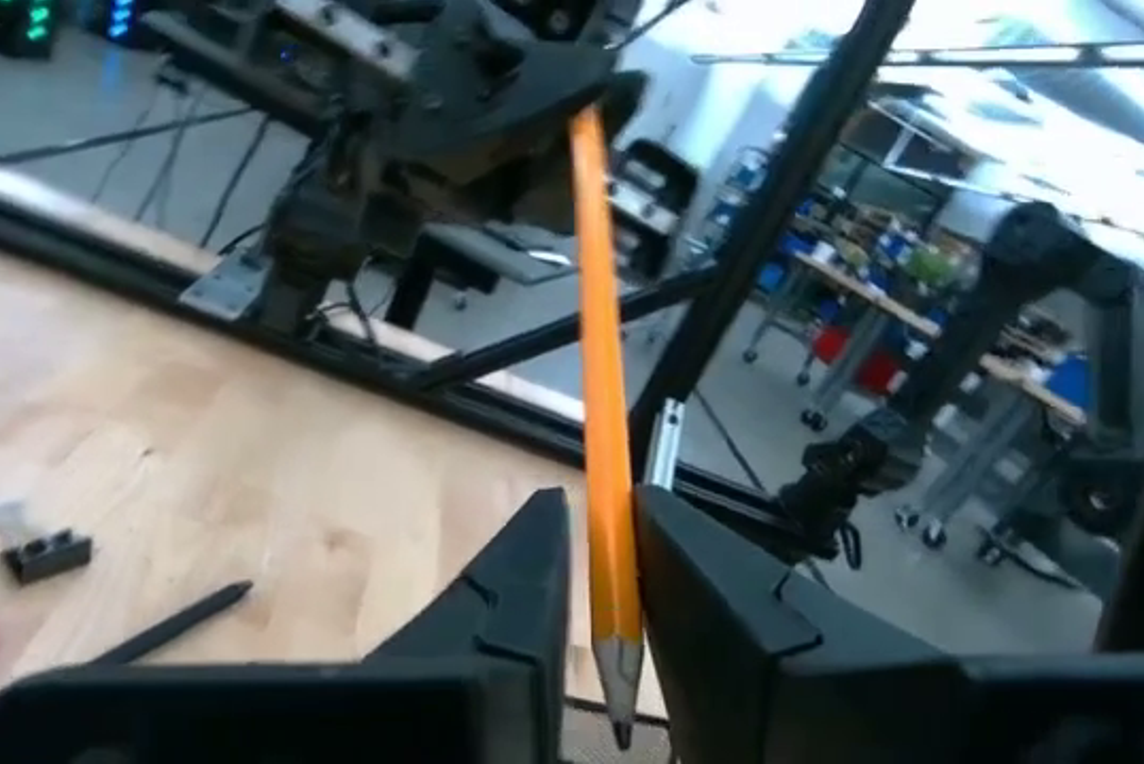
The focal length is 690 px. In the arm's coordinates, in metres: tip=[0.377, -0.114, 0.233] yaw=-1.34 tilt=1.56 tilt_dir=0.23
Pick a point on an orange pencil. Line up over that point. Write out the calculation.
Orange pencil: at (598, 426)
Going straight down, the gripper lands at: (592, 507)
Error right in the picture: about -0.003 m
Error up in the picture: about 0.007 m
Picture right, in the arm's axes = (cos(yaw), sin(yaw)) = (cos(-1.34), sin(-1.34)) = (0.229, -0.973)
Picture up, in the arm's axes = (-sin(yaw), cos(yaw)) = (0.973, 0.229)
Move = error right * picture right + error up * picture up = -0.003 * (0.229, -0.973) + 0.007 * (0.973, 0.229) = (0.006, 0.005) m
Goal = tip + move = (0.377, -0.114) + (0.006, 0.005) = (0.383, -0.109) m
Distance to move = sqrt(0.006^2 + 0.005^2) = 0.008 m
Lined up to begin with (within 0.02 m)? 0.008 < 0.02, so yes
